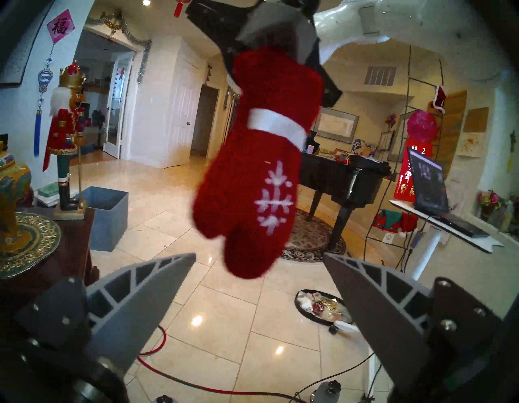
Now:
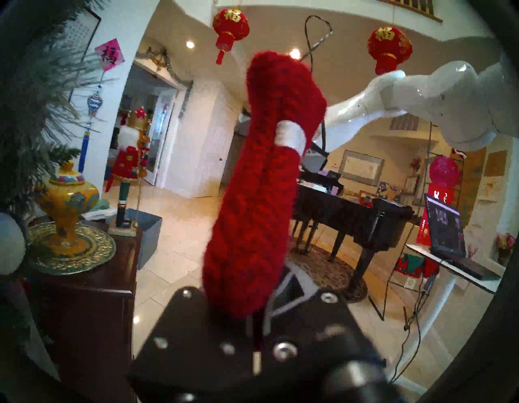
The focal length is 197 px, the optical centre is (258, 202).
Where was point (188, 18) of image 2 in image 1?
out of view
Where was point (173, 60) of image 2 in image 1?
[128, 20]
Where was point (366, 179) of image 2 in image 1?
[340, 136]
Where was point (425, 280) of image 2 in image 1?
[403, 234]
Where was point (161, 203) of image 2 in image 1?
[128, 176]
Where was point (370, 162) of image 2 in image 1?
[344, 119]
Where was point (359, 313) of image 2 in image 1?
hidden
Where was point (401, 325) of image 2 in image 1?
hidden
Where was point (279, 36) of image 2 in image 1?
out of view
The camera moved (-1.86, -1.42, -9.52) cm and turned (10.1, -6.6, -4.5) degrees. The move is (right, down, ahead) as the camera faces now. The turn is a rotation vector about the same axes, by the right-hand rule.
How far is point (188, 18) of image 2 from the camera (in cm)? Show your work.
Match in image 1: out of view, so can't triangulate
Estimated depth ≈ 181.6 cm
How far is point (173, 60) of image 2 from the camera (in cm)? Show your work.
Match in image 1: (128, 20)
Lens distortion: too large to triangulate
Estimated depth ≈ 298.8 cm
